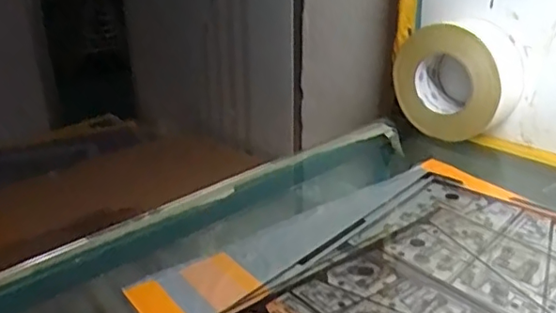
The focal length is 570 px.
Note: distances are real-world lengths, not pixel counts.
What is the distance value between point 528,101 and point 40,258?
564mm

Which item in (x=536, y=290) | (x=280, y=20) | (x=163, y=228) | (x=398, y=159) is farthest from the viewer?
(x=280, y=20)

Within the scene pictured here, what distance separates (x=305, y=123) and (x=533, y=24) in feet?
1.584

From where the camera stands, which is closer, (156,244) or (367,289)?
(367,289)

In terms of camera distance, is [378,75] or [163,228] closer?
[163,228]

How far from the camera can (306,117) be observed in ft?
3.487

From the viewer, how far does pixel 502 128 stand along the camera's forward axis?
28.19 inches

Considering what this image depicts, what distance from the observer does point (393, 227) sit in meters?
0.532

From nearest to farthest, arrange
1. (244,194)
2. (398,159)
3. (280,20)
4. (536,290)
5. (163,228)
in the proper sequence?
(536,290)
(163,228)
(244,194)
(398,159)
(280,20)

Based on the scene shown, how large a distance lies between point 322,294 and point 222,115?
89.8cm

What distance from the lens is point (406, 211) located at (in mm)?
559

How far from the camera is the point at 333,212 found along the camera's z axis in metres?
0.554

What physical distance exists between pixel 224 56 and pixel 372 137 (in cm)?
59.4

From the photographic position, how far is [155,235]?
0.564 metres

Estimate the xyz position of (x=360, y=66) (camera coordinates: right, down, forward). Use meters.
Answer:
(0.137, -0.151, 0.956)

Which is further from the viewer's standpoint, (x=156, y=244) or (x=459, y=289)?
(x=156, y=244)

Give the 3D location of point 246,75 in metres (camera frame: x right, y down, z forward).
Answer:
(-0.068, -0.175, 1.239)

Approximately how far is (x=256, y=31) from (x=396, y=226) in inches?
29.62

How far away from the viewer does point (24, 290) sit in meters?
0.477

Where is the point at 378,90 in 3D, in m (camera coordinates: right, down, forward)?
(0.167, -0.110, 0.955)

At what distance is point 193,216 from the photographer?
0.590 meters

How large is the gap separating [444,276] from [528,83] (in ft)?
1.093

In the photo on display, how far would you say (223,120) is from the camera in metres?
1.305
